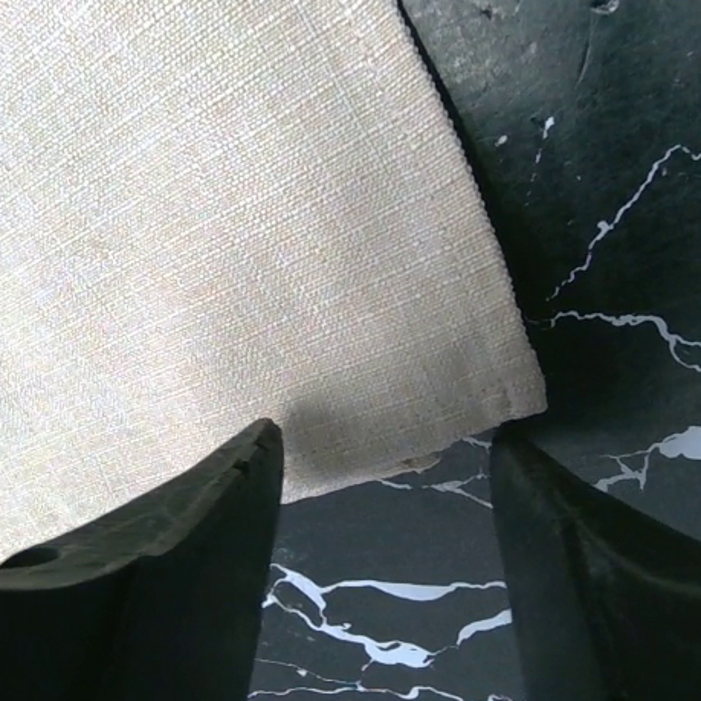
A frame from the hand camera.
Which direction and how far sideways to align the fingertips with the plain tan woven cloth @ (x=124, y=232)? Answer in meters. Roughly 0.058 meters left for the plain tan woven cloth @ (x=124, y=232).
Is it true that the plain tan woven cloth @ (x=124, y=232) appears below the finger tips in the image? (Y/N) N.
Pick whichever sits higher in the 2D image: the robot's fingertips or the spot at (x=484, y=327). In the 2D image, the spot at (x=484, y=327) appears higher than the robot's fingertips.
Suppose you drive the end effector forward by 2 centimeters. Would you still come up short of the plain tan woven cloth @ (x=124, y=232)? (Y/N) Y
